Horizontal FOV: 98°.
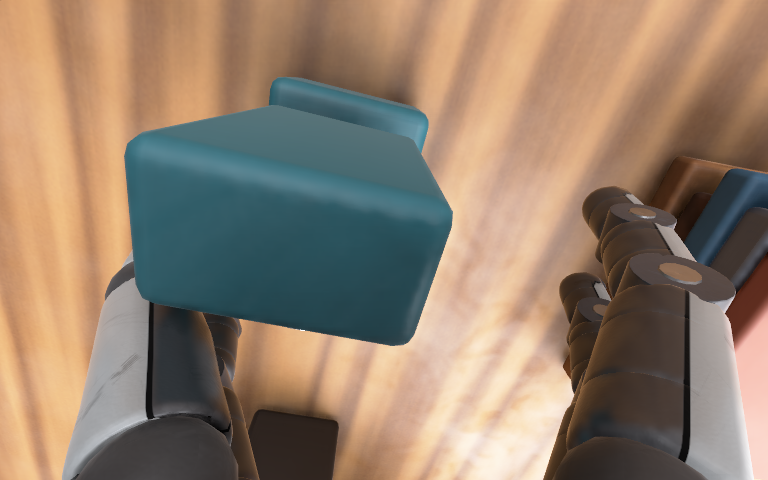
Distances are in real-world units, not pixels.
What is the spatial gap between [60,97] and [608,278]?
0.225m

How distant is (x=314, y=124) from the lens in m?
0.088

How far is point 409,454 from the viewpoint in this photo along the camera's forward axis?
25.9 centimetres

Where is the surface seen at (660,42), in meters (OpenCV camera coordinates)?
(0.118, -0.084, 0.143)

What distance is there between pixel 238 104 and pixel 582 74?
0.505ft

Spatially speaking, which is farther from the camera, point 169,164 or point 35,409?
point 35,409

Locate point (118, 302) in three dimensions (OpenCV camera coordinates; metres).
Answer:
(-0.051, 0.012, 0.065)

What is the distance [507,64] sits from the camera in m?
0.147

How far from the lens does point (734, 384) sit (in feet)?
0.159

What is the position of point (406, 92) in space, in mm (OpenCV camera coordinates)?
(10, -66, 151)

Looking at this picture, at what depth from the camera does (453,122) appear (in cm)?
15.7

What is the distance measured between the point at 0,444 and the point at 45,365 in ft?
0.338

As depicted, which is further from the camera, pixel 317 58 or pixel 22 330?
pixel 22 330

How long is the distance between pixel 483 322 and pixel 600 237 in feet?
0.371

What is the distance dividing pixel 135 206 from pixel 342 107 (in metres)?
0.086

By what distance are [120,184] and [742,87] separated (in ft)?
0.969

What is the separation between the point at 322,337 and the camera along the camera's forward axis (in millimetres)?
210

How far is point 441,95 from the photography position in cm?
15.2

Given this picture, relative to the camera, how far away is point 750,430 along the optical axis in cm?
15.1

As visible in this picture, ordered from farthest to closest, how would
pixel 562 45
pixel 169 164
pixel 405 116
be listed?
1. pixel 562 45
2. pixel 405 116
3. pixel 169 164

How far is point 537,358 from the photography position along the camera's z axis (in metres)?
0.218

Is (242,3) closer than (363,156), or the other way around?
(363,156)

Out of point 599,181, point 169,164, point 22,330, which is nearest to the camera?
point 169,164
